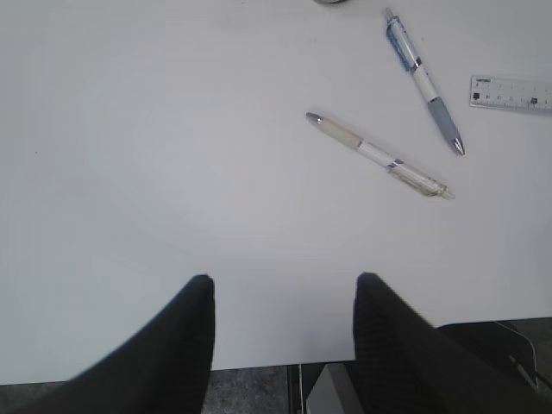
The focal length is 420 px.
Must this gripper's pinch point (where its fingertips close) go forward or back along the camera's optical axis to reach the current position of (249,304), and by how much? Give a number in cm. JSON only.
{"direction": "forward", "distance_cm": 24.6}

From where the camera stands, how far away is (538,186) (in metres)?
0.380

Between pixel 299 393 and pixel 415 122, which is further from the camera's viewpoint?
pixel 299 393

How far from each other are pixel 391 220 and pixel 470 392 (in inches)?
12.48

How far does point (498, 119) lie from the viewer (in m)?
0.385

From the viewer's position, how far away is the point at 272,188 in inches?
14.79

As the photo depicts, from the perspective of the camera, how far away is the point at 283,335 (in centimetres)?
36.5

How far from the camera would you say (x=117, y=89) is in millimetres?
382

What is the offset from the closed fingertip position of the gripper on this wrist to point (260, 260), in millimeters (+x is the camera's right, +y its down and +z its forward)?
(-16, 28, 249)

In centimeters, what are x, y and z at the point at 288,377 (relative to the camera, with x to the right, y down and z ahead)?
(2.8, 42.0, 97.2)

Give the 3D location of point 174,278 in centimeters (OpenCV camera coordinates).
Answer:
(-8.8, 7.4, 36.7)

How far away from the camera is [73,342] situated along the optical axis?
1.188ft

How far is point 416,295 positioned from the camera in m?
0.370

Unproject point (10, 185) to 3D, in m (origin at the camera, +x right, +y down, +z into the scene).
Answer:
(-0.232, -0.007, 0.374)

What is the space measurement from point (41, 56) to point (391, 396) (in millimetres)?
413

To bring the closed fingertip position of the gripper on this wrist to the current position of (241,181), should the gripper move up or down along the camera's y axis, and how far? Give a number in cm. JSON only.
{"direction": "up", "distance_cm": 4.2}

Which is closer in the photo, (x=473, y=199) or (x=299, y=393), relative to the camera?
(x=473, y=199)

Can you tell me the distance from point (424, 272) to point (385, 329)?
30.3cm

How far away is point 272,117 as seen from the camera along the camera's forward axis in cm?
38.2

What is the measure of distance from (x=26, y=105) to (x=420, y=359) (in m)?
0.407

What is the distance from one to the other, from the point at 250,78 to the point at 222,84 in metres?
0.026

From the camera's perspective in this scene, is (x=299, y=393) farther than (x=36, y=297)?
Yes

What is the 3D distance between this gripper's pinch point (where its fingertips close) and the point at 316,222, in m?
0.255

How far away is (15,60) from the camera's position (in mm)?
385

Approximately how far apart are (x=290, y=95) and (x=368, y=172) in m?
0.099
